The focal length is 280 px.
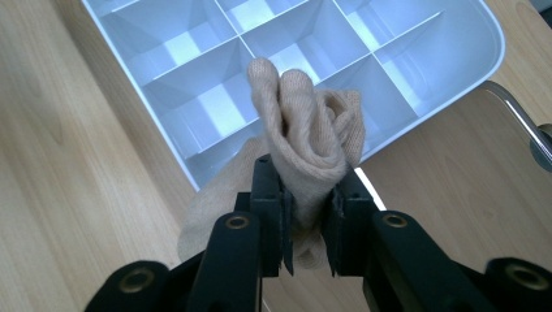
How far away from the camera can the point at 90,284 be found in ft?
0.721

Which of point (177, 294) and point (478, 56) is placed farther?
point (478, 56)

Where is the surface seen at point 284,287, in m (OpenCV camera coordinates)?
(0.008, 0.107, 0.229)

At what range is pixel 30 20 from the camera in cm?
25.5

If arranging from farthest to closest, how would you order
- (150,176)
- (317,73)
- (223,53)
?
(317,73) → (150,176) → (223,53)

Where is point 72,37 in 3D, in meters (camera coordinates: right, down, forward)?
(-0.184, -0.109, 0.255)

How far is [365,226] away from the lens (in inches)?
2.96

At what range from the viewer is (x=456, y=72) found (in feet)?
0.772

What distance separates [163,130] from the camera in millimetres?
166

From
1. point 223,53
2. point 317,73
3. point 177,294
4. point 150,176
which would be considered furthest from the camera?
point 317,73

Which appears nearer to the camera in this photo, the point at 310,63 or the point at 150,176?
the point at 150,176

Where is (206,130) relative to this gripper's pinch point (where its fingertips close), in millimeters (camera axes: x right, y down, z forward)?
(-69, -31, 134)

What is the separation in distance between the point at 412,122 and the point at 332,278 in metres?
0.139

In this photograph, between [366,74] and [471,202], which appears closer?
[366,74]

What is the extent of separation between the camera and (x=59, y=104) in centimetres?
24.3

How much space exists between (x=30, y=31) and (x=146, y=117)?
0.133 metres

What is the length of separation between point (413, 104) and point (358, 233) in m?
0.226

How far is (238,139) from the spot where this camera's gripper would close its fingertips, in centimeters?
10.4

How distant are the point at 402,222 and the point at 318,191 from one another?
23 mm

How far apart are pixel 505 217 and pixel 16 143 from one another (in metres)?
0.430

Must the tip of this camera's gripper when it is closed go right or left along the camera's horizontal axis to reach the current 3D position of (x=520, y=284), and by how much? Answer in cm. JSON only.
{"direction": "right", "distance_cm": 3.7}

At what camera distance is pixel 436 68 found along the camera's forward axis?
9.97 inches

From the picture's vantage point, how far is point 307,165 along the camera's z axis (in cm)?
7.6

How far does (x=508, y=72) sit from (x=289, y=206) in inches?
12.49

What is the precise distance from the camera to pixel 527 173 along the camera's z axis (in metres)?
0.261

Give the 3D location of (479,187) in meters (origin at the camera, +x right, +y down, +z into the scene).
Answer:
(0.187, 0.028, 0.256)

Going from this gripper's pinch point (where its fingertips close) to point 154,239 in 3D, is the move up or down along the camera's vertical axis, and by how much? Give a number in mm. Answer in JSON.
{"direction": "down", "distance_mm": 59}
